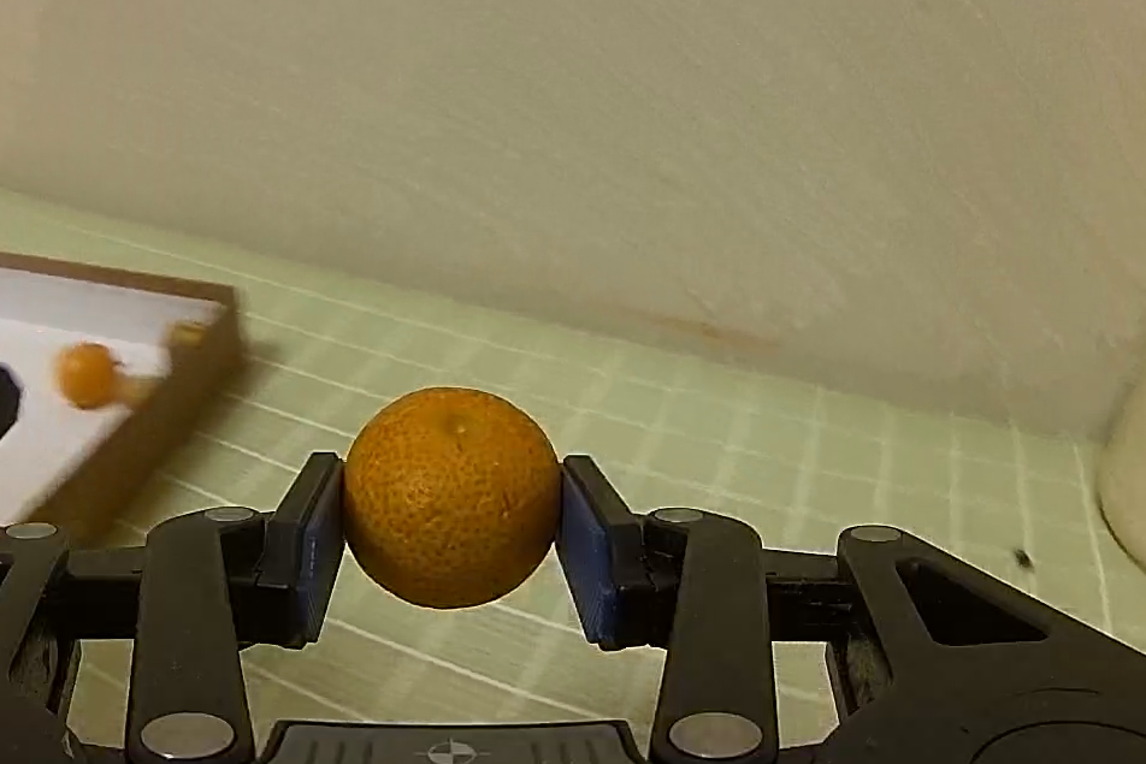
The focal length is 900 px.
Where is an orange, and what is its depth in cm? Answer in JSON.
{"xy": [454, 495], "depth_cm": 12.7}
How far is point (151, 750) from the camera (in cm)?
5.6
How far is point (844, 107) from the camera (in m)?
0.432
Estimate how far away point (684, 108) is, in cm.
47.3
